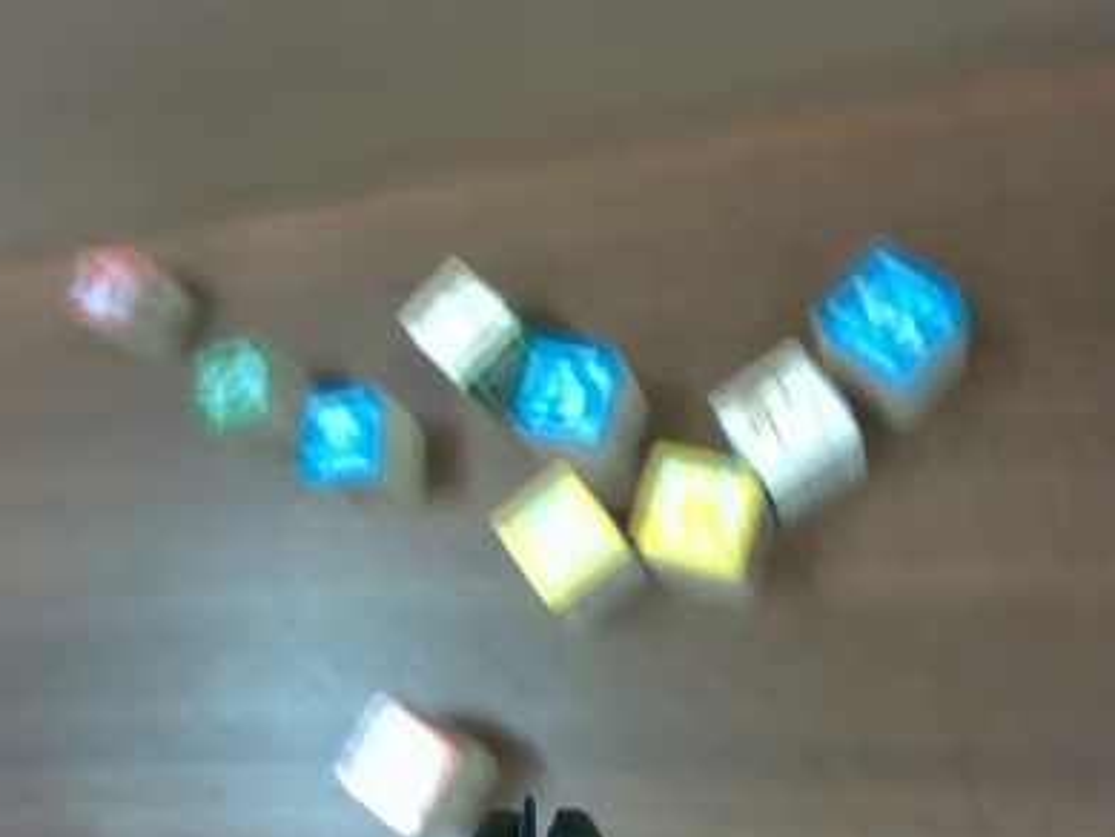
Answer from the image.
(1) If a pan meant to centre the blue-faced cube at column 359, row 448 went the right way but far too far, which edge of the view would the blue-faced cube at column 359, row 448 drift toward, left or right?
Solution: right
(2) Would it be a mistake to describe the yellow block at column 563, row 540 as being to the right of the blue-faced cube at column 359, row 448 in this photo?
Solution: no
